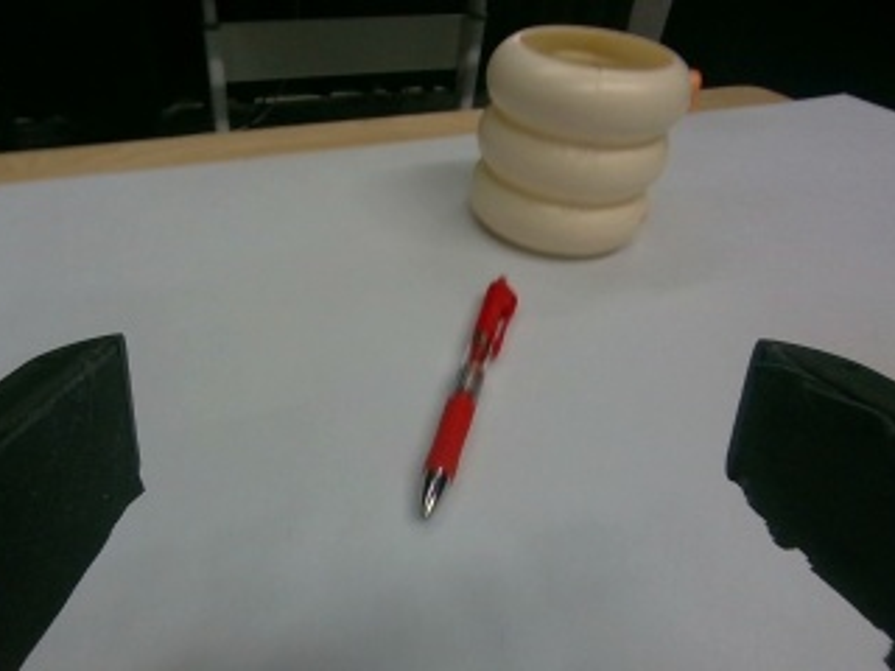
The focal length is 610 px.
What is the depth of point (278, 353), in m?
0.272
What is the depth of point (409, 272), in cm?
32.6
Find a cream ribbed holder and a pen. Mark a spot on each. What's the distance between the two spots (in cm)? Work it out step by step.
Cream ribbed holder: pixel (591, 85), depth: about 28.2 cm
Pen: pixel (499, 300), depth: about 29.3 cm
Difference across the image: about 10.8 cm
Depth difference = 29.3 - 28.2 = 1.1 cm
Straight-line distance = sqrt(difference across the image^2 + depth difference^2) = sqrt(10.8^2 + 1.1^2) = 10.9 cm
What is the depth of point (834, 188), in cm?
43.6
